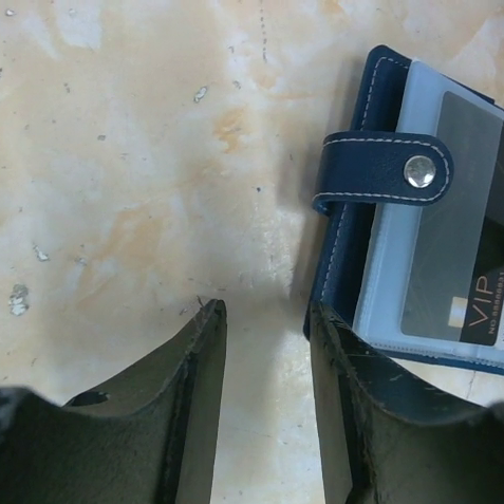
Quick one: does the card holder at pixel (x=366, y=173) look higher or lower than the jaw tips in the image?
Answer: In the image, the card holder at pixel (x=366, y=173) appears higher than the jaw tips.
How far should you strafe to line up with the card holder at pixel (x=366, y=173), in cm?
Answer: In the left-right direction, the card holder at pixel (x=366, y=173) is displaced from the claw by 3.1 cm to the right.
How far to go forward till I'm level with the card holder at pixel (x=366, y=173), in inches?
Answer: Along the tool axis, the card holder at pixel (x=366, y=173) sits beyond the tool tip by 1.1 in.
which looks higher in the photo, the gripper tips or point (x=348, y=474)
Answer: The gripper tips are higher in the photo.
